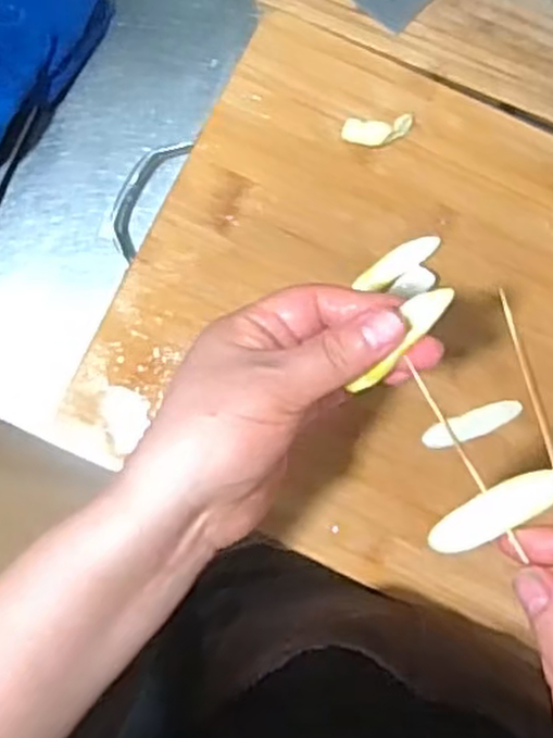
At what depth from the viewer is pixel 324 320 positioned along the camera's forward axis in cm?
34.4

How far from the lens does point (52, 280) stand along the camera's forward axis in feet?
1.715

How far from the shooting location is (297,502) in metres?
0.481

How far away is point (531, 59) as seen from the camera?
1.629 ft

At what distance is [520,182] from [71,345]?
29.7 cm

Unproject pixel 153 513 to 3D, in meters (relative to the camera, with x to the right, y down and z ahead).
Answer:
(-0.044, 0.051, 0.313)

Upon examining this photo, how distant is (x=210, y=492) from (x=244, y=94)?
28.5 centimetres

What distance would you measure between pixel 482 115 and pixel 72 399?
0.307m

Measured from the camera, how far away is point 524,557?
317 millimetres

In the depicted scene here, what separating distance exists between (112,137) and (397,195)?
0.623ft

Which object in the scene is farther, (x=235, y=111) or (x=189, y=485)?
(x=235, y=111)

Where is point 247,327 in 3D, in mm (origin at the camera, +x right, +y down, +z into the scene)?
(-12, -18, 340)

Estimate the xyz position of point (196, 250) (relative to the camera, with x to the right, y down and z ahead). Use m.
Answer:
(-0.049, -0.073, 0.499)

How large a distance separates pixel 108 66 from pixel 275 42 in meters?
0.113

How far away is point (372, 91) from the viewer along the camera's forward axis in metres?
0.498

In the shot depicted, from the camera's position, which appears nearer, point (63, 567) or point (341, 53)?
point (63, 567)

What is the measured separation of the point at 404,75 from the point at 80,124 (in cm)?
21.3

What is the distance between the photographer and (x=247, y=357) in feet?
1.060

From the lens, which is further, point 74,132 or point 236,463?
point 74,132

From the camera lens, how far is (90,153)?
529 mm

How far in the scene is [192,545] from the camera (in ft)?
1.080
